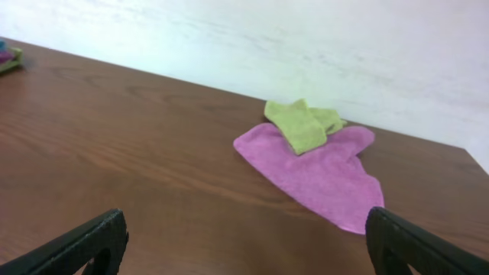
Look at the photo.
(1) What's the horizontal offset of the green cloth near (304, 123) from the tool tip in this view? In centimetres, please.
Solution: 12.6 centimetres right
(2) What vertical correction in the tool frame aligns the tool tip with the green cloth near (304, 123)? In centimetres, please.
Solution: 11.8 centimetres down
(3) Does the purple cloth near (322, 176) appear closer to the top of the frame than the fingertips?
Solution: yes
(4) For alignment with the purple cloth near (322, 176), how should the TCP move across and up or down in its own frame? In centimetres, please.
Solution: 14.7 centimetres right, 19.1 centimetres down
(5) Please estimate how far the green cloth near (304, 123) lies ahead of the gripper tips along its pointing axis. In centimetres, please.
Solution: around 40.9 centimetres
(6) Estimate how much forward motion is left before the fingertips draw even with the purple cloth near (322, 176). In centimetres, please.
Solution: around 32.1 centimetres
